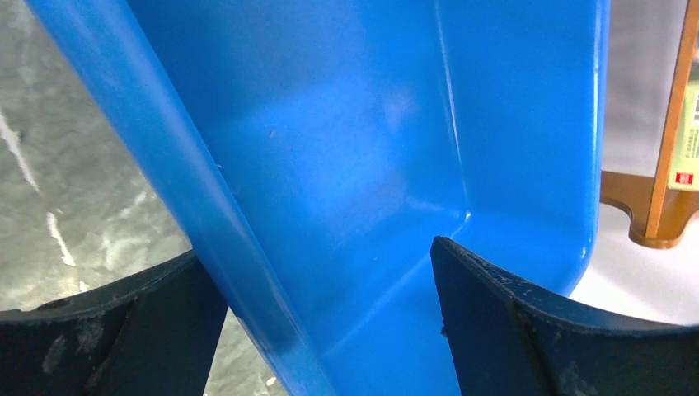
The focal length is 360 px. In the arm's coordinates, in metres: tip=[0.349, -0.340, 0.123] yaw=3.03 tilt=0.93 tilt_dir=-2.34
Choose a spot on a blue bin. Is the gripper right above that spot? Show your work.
Blue bin: pixel (343, 128)
Spot straight below the gripper: (236, 200)
Gap right in the image: about 0.082 m
Gap up in the image: about 0.045 m
Image right, in the arm's axes = (cos(yaw), sin(yaw)) = (cos(3.03), sin(3.03)) = (-0.994, 0.111)
Image up, in the arm's axes = (-sin(yaw), cos(yaw)) = (-0.111, -0.994)
Move = gap right * image right + gap up * image up = 0.082 * (-0.994, 0.111) + 0.045 * (-0.111, -0.994) = (-0.087, -0.036) m
Target = tip + move = (0.349, -0.340) + (-0.087, -0.036) = (0.262, -0.376) m
Distance to move = sqrt((-0.087)^2 + (-0.036)^2) = 0.094 m
Lined up (within 0.02 m)? 0.094 >= 0.02, so no
